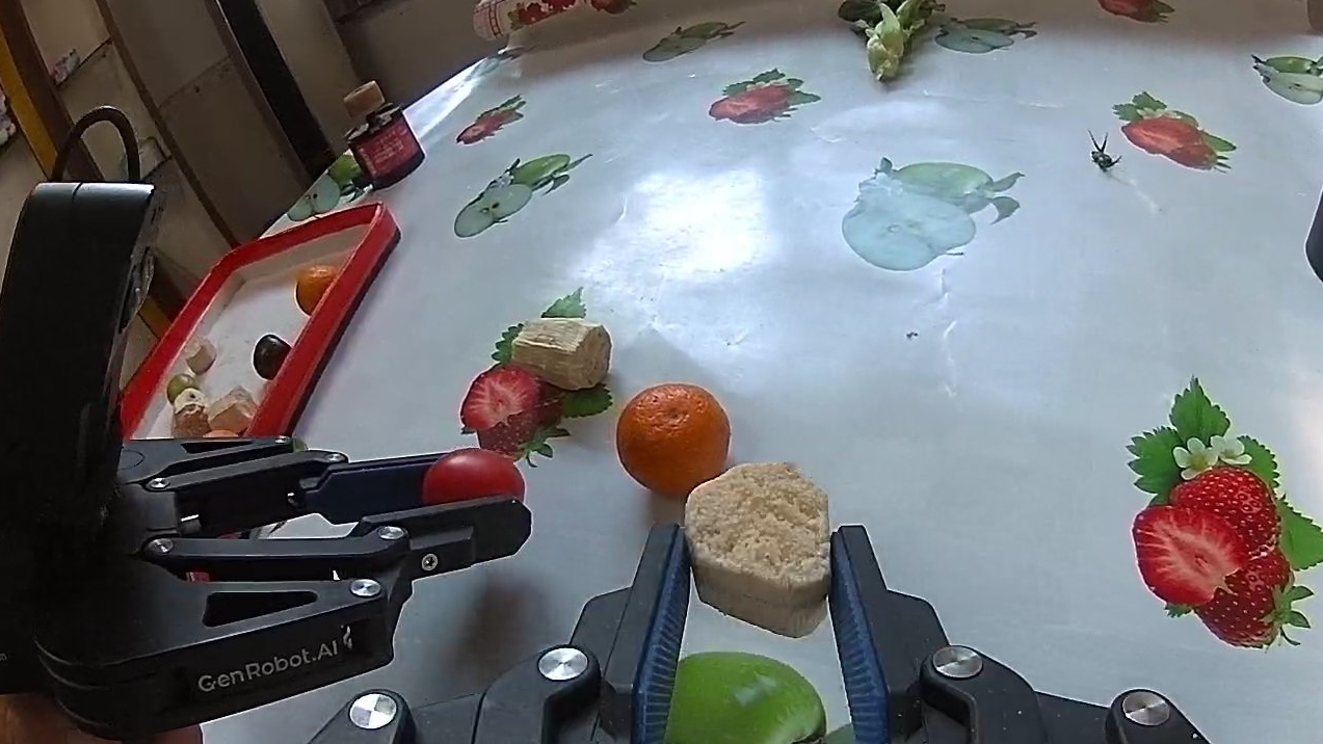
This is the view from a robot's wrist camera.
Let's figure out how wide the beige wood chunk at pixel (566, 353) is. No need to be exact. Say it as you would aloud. twenty-seven millimetres
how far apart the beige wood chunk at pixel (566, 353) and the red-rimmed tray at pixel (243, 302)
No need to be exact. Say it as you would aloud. three hundred eighty-one millimetres
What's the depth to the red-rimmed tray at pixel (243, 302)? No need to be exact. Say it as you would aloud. three hundred ninety-three millimetres
